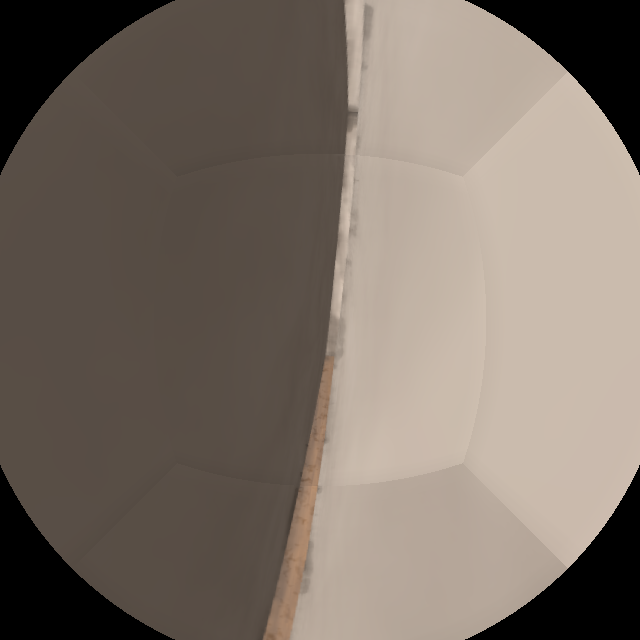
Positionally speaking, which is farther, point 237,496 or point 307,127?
point 307,127

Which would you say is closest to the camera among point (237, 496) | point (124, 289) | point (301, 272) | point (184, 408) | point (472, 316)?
point (472, 316)

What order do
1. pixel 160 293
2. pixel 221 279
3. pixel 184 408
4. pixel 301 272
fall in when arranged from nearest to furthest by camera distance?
pixel 160 293
pixel 184 408
pixel 221 279
pixel 301 272

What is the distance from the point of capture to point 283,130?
16.2 centimetres

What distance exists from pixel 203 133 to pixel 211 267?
3.12 inches

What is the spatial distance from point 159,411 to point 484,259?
0.413ft

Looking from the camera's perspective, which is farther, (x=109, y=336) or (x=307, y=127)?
(x=307, y=127)

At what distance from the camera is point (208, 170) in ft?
0.274

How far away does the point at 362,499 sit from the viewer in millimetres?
73

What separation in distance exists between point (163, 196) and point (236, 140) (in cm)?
7.6

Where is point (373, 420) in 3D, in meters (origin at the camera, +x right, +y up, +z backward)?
(0.026, -0.048, -0.091)

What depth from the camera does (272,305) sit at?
0.243 metres

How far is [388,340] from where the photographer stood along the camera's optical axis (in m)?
0.090

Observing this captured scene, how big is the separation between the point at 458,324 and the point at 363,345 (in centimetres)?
13.4

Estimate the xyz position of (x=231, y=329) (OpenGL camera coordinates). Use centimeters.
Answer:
(-6.6, -0.7, -14.8)

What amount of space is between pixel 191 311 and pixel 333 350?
2.259 metres

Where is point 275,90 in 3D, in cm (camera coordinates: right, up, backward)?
(-4.2, 21.7, -11.1)

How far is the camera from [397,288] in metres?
0.084

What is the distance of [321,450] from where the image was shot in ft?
3.896

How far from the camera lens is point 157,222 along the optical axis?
0.206ft

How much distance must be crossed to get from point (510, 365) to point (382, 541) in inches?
2.52

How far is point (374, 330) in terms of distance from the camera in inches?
5.00

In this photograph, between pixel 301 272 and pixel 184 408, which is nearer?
pixel 184 408
